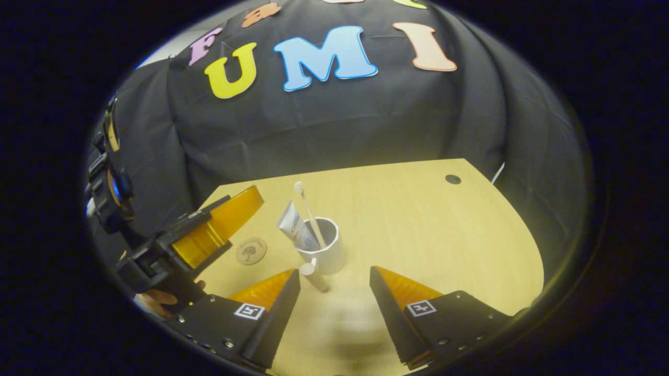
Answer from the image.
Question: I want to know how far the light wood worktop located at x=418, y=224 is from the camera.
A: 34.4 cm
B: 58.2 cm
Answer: A

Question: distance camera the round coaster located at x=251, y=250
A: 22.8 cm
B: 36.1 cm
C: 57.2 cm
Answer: B

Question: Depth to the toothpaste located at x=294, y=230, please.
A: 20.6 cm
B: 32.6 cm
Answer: A

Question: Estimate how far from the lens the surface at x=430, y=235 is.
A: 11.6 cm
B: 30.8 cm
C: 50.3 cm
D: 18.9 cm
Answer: B

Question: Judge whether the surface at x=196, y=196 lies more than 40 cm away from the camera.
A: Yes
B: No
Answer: A

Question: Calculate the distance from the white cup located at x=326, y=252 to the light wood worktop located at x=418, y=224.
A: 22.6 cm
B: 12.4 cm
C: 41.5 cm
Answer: A

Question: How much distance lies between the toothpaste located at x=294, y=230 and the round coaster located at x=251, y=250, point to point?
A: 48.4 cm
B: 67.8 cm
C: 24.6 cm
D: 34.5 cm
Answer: C

